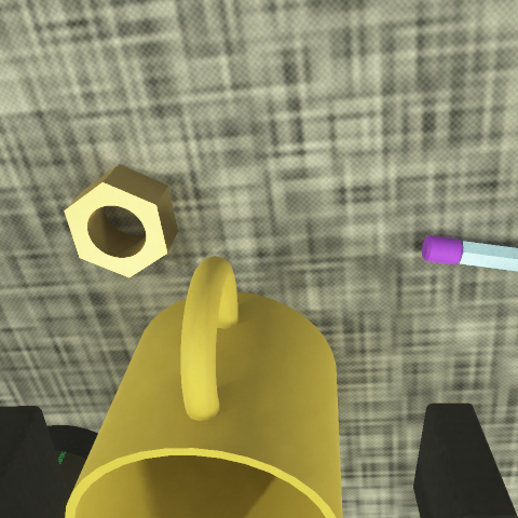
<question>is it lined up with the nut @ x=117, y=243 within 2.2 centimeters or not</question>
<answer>no</answer>
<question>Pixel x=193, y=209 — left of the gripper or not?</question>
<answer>yes</answer>
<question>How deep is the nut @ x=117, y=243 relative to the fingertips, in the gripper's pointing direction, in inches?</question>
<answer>4 inches</answer>
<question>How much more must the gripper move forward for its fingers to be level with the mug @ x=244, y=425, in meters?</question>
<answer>0.04 meters</answer>
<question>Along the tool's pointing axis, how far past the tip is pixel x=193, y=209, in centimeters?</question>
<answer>11 centimeters</answer>
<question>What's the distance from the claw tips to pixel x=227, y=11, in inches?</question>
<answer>5 inches</answer>
